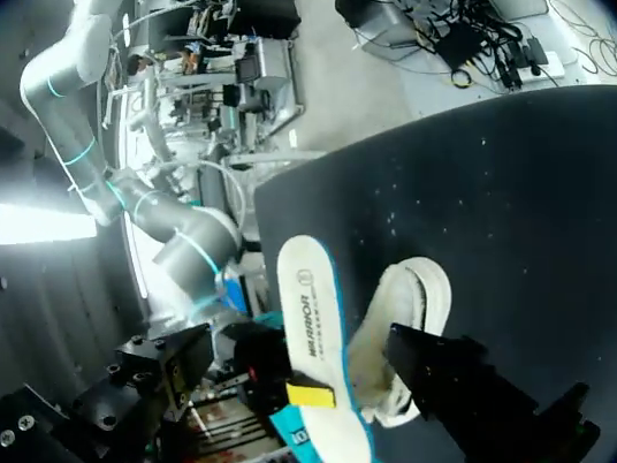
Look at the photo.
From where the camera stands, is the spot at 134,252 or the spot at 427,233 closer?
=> The spot at 427,233
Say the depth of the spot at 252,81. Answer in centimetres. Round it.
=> 165 cm
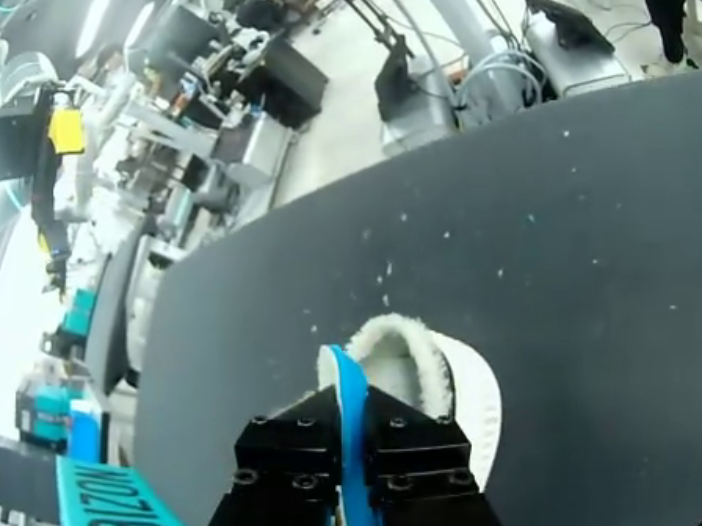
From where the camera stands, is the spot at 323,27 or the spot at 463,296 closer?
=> The spot at 463,296
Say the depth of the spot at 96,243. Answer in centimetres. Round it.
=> 363 cm
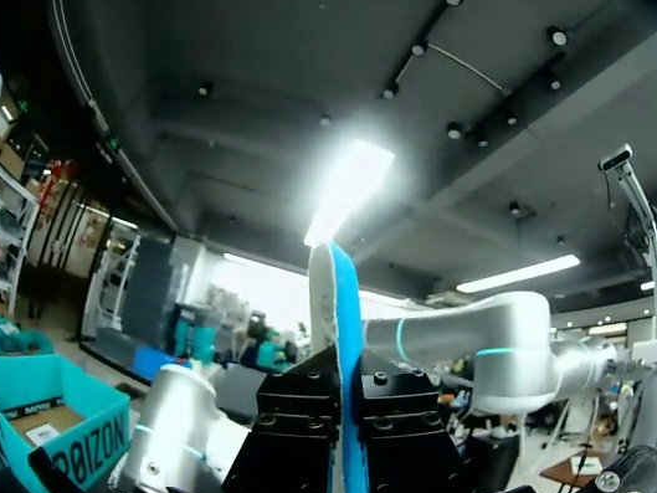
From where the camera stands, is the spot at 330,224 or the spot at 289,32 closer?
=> The spot at 289,32
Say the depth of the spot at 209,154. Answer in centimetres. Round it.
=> 255 cm
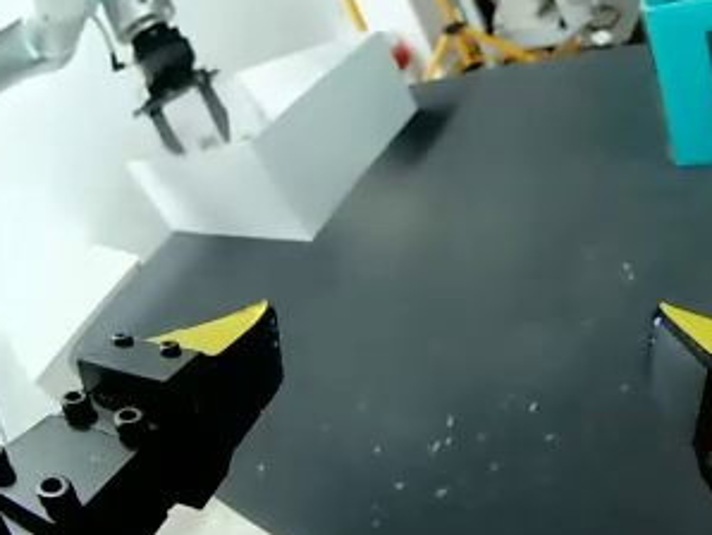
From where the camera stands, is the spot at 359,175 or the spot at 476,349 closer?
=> The spot at 476,349
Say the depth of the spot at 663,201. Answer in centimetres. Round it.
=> 36 cm
